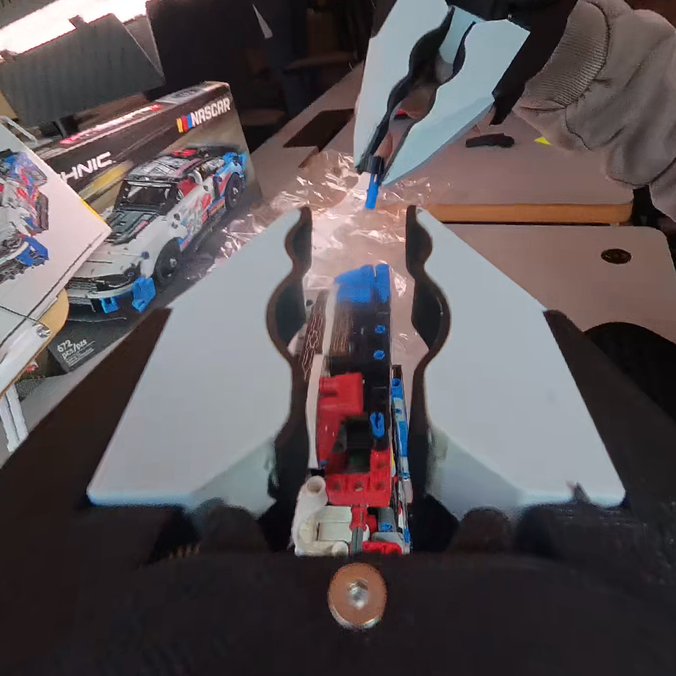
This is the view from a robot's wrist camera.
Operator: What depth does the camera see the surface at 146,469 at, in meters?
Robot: 0.071 m
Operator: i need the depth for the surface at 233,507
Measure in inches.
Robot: 2.7 in
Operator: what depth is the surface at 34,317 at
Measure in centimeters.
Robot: 47.3 cm
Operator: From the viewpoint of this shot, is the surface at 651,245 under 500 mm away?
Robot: no
